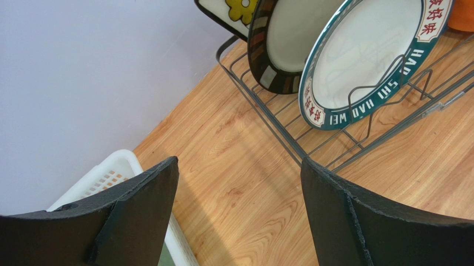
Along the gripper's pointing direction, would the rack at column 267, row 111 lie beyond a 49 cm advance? no
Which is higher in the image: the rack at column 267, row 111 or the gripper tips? the rack at column 267, row 111
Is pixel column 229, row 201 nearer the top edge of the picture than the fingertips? no
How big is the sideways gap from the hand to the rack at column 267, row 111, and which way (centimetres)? right 4.5 cm
